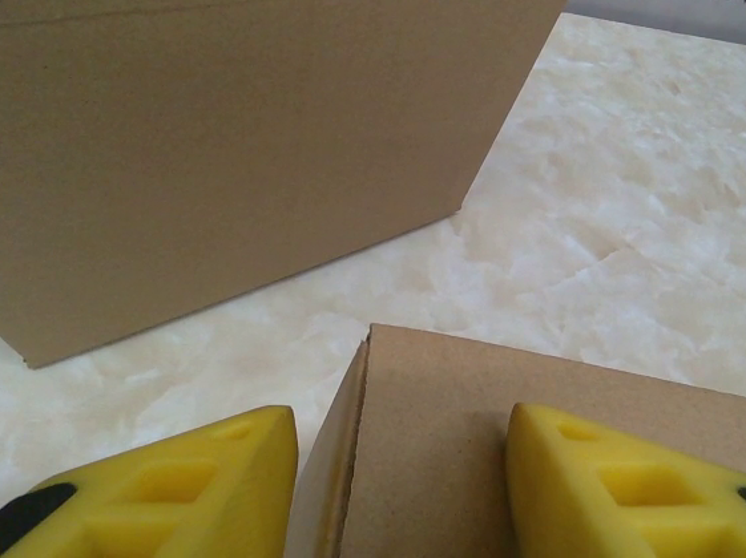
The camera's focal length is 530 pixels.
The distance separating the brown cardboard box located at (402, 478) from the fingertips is 0.7 centimeters.
